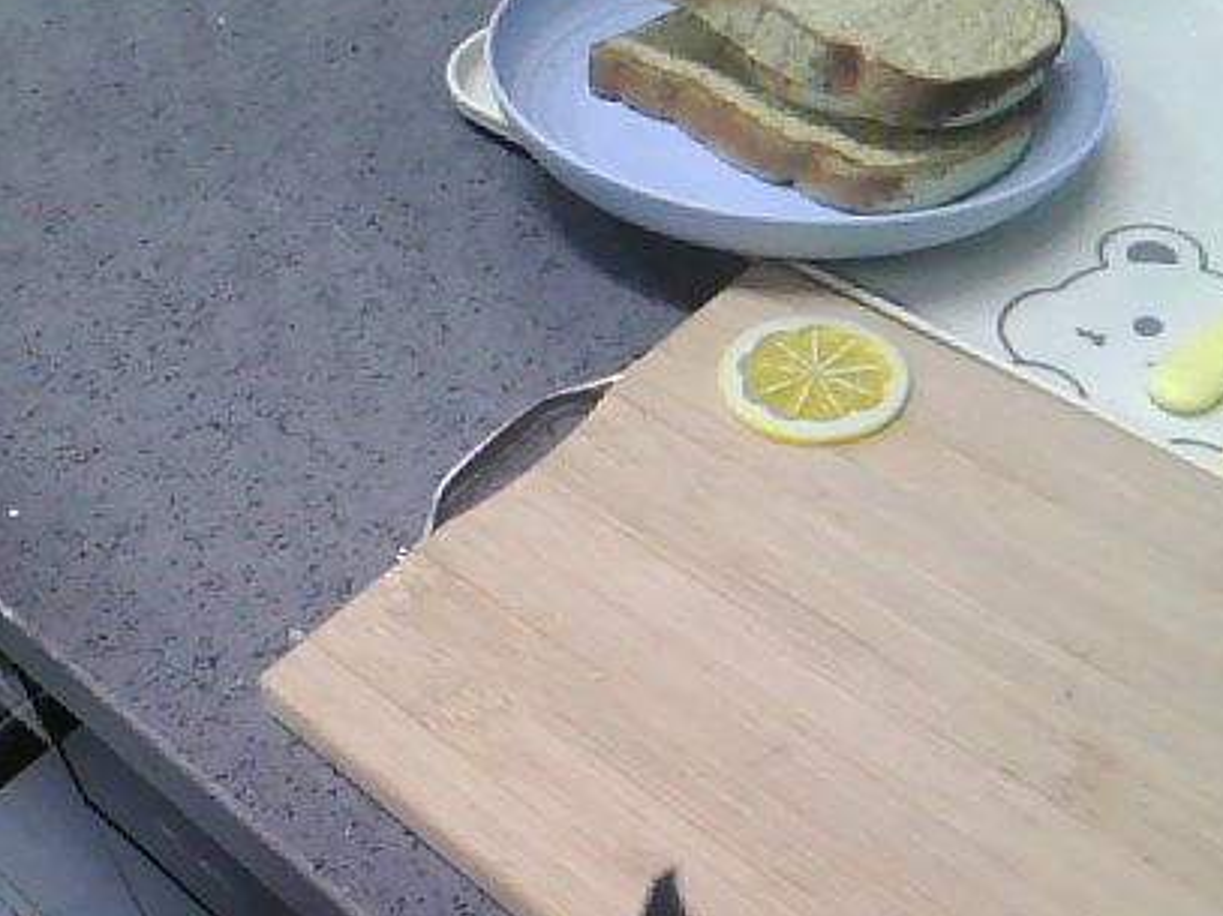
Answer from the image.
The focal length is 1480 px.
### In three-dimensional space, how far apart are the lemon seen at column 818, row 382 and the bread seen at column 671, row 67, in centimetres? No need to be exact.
15 centimetres

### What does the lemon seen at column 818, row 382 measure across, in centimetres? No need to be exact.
6 centimetres

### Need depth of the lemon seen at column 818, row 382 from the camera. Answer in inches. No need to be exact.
18 inches

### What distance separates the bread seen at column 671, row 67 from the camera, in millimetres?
543 millimetres

